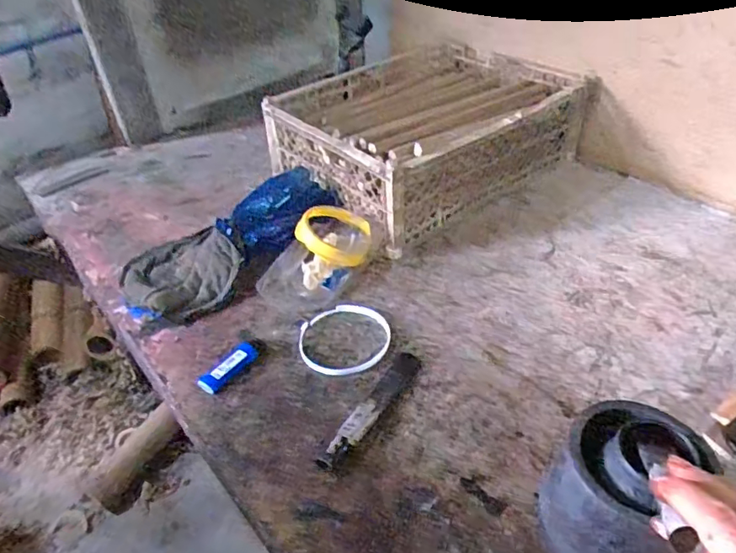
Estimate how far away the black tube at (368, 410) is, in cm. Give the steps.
Endpoints: (415, 355), (325, 469)
True span ≈ 14.1 cm
Span in pixels = √((415 - 325)² + (469 - 355)²) = 145 px
Focal length ≈ 560 px
Depth = focal length · true span / span in pixels = 560 · 14.1 / 145 = 54.5 cm
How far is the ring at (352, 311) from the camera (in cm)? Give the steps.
Endpoints: (298, 340), (391, 340)
True span ≈ 10.4 cm
Span in pixels = 391 - 298 = 93 px
Depth = focal length · true span / span in pixels = 560 · 10.4 / 93 = 62.6 cm
